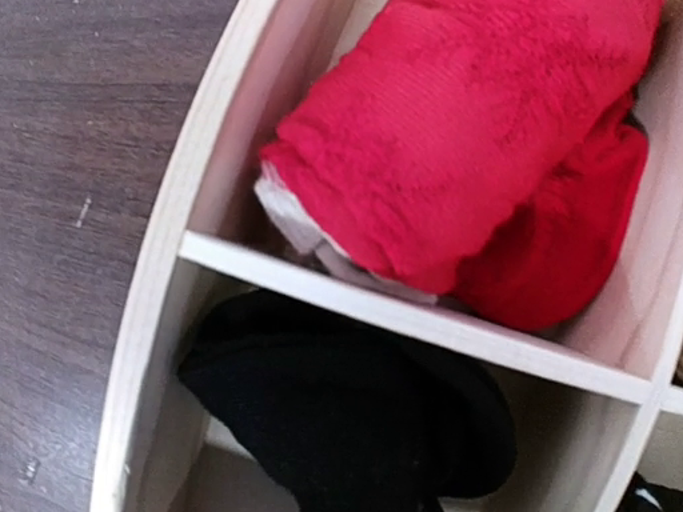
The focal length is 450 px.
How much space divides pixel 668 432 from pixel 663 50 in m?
0.104

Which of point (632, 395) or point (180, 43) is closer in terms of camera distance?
point (632, 395)

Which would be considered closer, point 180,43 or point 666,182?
point 666,182

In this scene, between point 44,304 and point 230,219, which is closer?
point 230,219

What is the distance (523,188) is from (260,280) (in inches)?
1.81

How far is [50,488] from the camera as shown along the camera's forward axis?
0.403ft

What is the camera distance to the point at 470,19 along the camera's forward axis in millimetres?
65

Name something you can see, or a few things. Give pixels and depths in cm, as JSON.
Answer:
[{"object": "wooden tray", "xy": [415, 322], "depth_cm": 6.4}, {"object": "black sock", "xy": [347, 435], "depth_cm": 6.7}]

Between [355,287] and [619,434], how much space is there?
0.168 ft

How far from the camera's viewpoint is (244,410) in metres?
0.070

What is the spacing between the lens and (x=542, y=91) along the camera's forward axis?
6.4 centimetres

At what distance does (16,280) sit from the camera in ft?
0.411

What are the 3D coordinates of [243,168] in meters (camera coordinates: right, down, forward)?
(-0.018, -0.016, 0.083)

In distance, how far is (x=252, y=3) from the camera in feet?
0.223

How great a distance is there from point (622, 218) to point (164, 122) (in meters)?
0.122

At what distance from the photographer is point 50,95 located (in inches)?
4.97

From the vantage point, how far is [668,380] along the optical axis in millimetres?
59

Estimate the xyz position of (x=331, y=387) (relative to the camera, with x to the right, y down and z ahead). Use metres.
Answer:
(-0.002, 0.020, 0.068)
